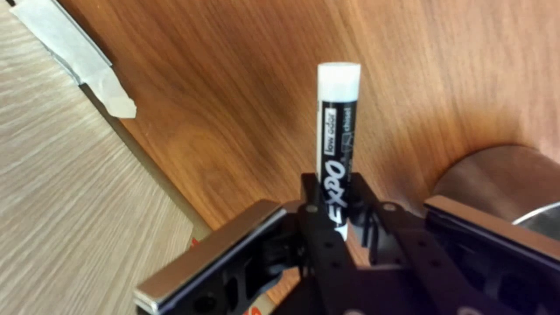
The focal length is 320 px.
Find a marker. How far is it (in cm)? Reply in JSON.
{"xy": [337, 73], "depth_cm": 13.3}
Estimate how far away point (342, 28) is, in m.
0.18
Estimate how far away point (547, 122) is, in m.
0.21
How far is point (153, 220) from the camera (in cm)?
22.4
